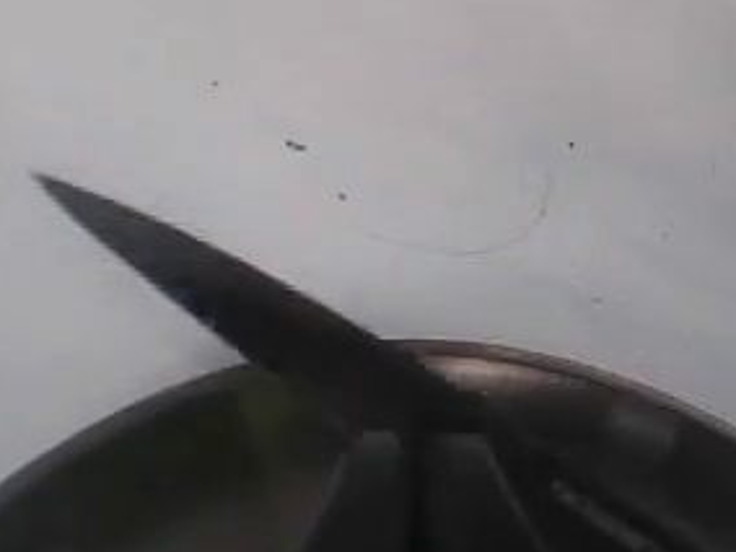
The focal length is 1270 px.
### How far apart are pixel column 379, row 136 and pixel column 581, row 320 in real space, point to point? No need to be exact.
I'd say 6 cm.

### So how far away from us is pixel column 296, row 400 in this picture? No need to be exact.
Depth: 23 cm.

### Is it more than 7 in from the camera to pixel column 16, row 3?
Yes

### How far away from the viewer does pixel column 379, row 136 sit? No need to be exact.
Estimated at 30 cm.

